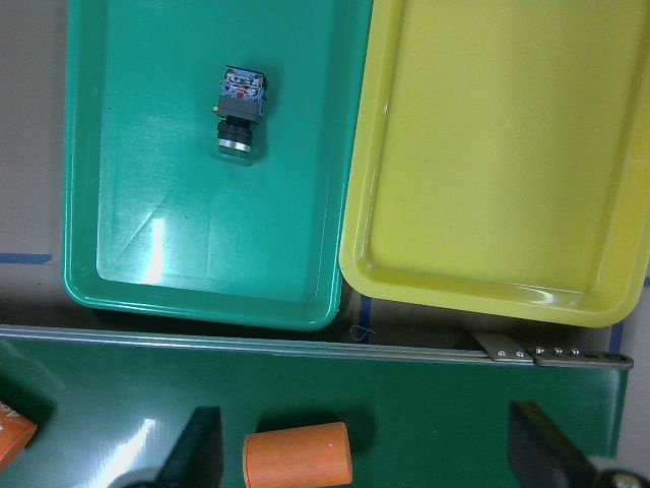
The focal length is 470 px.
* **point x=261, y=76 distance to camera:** 39.0 cm.
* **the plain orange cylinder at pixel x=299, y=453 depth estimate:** 36.6 cm.
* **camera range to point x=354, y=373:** 38.3 cm.
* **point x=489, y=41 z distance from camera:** 40.4 cm.
